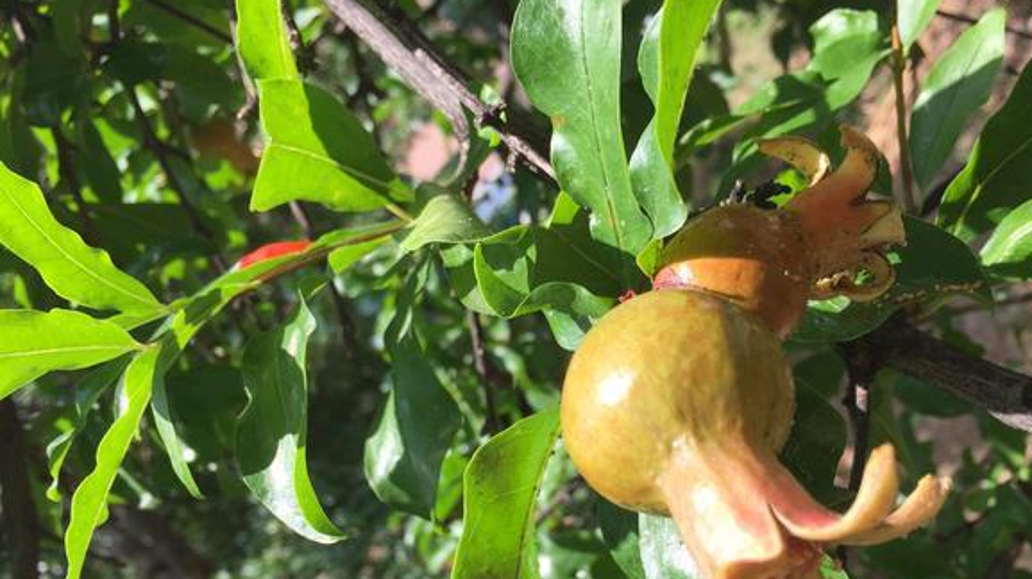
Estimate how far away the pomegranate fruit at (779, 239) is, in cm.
20.8
